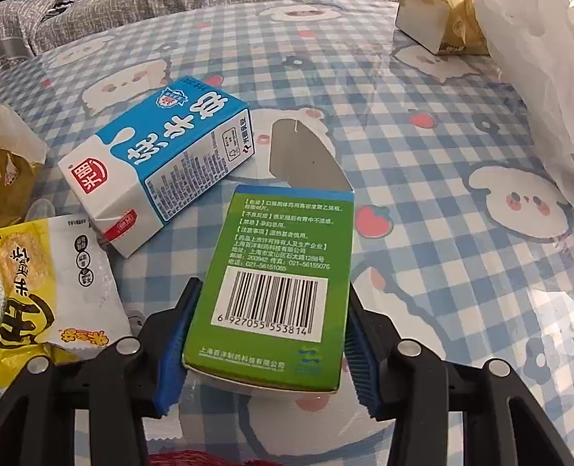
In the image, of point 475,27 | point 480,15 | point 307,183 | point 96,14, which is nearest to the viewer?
point 307,183

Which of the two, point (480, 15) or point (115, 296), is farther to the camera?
point (480, 15)

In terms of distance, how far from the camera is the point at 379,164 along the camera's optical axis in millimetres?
204

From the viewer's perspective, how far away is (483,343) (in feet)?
0.456

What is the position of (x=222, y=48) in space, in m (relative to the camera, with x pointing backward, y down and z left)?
(-0.299, -0.200, 0.069)

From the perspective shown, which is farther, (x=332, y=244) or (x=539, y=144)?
(x=539, y=144)

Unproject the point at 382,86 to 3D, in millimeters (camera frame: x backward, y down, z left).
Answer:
(-257, -131, -88)

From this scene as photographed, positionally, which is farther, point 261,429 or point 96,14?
point 96,14

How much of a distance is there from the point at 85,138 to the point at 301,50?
0.230 metres

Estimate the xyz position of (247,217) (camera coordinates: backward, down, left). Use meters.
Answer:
(-0.111, -0.005, 0.014)

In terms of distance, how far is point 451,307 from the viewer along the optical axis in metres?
0.151

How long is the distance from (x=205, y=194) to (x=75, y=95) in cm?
23.2

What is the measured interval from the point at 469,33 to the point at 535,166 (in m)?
0.188

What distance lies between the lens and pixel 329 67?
0.272m

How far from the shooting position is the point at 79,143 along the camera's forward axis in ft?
0.729

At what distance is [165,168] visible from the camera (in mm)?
150

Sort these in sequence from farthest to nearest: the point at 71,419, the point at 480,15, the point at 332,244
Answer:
the point at 480,15
the point at 332,244
the point at 71,419

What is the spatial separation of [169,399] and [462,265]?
0.163 meters

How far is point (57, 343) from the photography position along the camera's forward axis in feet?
0.341

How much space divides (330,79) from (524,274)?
0.224 meters

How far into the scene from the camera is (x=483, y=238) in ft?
0.567

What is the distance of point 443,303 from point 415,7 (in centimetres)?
34.3

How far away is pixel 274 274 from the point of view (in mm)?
100
